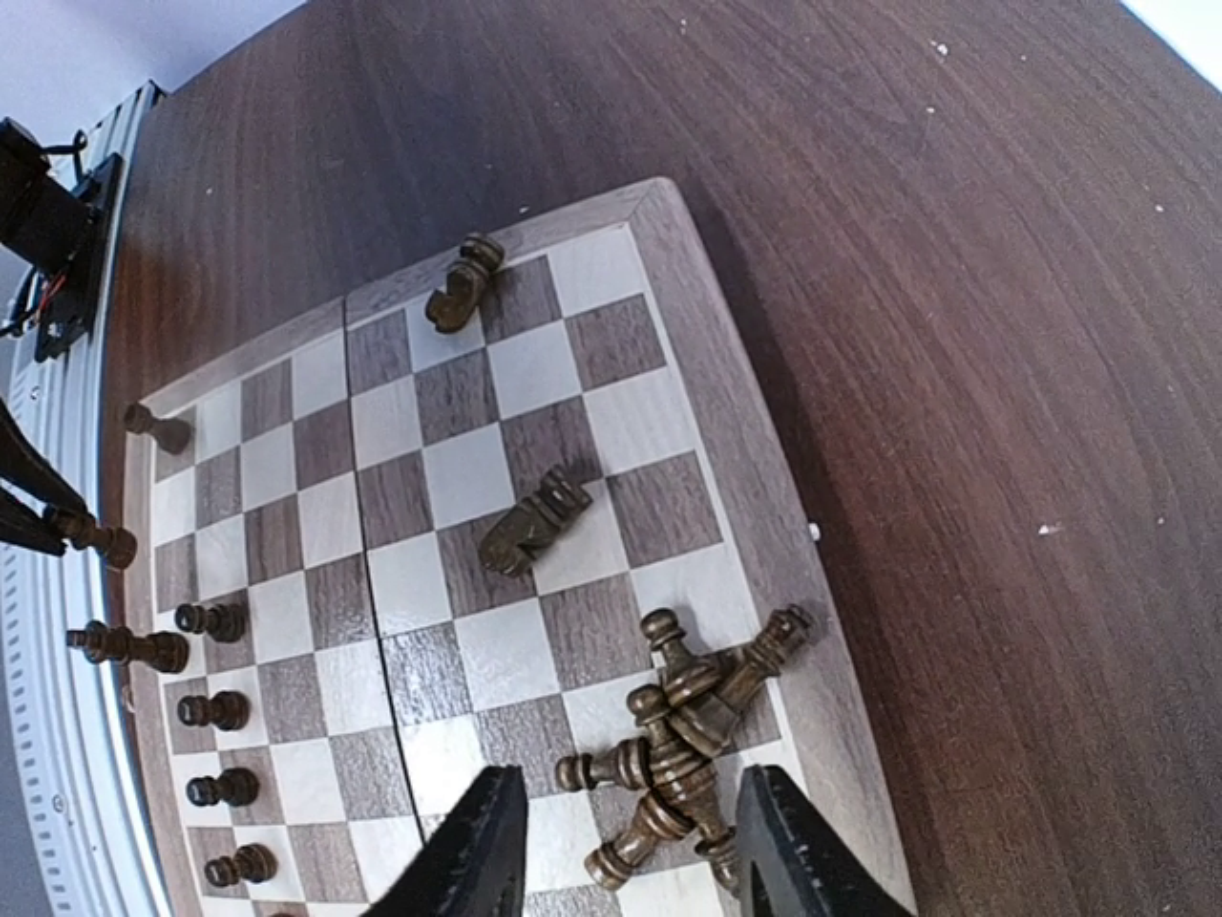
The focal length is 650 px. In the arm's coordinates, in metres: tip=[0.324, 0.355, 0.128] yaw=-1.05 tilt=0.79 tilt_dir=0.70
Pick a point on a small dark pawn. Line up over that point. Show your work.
Small dark pawn: at (222, 621)
Spot straight below the gripper: (681, 754)
Error right in the image ≈ -0.169 m
Error up in the image ≈ 0.035 m
Image right, in the arm's axes = (cos(yaw), sin(yaw)) = (cos(-1.05), sin(-1.05)) = (0.498, -0.867)
Image up, in the arm's axes = (-sin(yaw), cos(yaw)) = (0.867, 0.498)
Move = error right · image right + error up · image up = -0.169 · (0.498, -0.867) + 0.035 · (0.867, 0.498) = (-0.054, 0.164) m
New position = tip + move = (0.324, 0.355) + (-0.054, 0.164) = (0.270, 0.519) m
Distance to move = √((-0.054)² + 0.164²) = 0.173 m
Lined up before moving (within 0.02 m)? 0.173 ≥ 0.02, so no
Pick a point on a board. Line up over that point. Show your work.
Board: at (367, 440)
Spot straight below the gripper: (681, 754)
Error right in the image ≈ -0.112 m
Error up in the image ≈ 0.104 m
Image right, in the arm's axes = (cos(yaw), sin(yaw)) = (cos(-1.05), sin(-1.05)) = (0.498, -0.867)
Image up, in the arm's axes = (-sin(yaw), cos(yaw)) = (0.867, 0.498)
Move = error right · image right + error up · image up = -0.112 · (0.498, -0.867) + 0.104 · (0.867, 0.498) = (0.034, 0.149) m
New position = tip + move = (0.324, 0.355) + (0.034, 0.149) = (0.358, 0.504) m
Distance to move = √(0.034² + 0.149²) = 0.153 m
Lined up before moving (within 0.02 m)? 0.153 ≥ 0.02, so no
